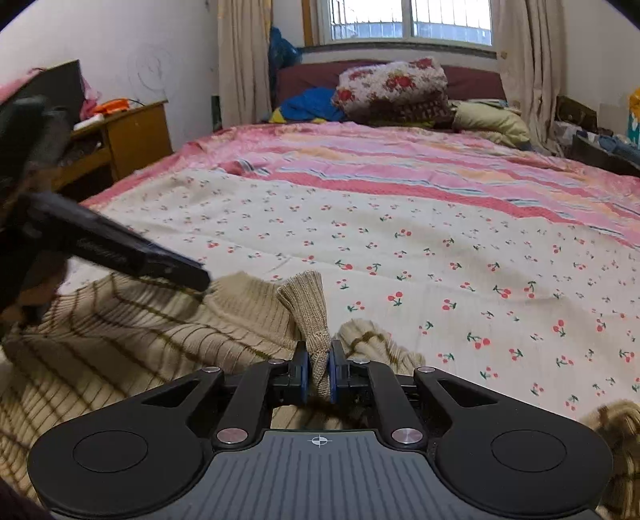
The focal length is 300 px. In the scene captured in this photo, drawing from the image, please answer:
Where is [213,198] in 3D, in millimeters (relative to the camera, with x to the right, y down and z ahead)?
(-171, -123, 440)

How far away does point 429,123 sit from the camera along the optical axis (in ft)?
4.371

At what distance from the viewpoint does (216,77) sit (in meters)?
1.938

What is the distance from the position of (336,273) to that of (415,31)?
7.416 ft

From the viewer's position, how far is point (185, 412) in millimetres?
62

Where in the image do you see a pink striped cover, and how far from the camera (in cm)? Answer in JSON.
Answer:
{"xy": [400, 168], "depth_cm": 51.5}

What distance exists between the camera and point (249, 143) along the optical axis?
31.50 inches

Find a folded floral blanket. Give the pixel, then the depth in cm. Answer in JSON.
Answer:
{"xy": [392, 88], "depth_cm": 122.0}

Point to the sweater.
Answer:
(306,308)

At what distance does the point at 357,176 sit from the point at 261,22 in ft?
6.788

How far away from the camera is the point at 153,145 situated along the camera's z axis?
1186mm

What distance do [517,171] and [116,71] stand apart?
210.7 centimetres

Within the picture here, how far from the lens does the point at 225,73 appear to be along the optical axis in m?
1.768

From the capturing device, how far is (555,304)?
21.8 cm

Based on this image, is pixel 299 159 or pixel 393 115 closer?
pixel 299 159

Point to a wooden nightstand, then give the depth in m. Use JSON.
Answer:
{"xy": [132, 132], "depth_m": 1.057}

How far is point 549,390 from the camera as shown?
0.156 meters

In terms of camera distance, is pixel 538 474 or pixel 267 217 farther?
pixel 267 217

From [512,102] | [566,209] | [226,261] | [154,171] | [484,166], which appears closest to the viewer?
[226,261]

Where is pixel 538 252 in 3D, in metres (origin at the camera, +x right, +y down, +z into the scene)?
(0.258, -0.029, 0.287)
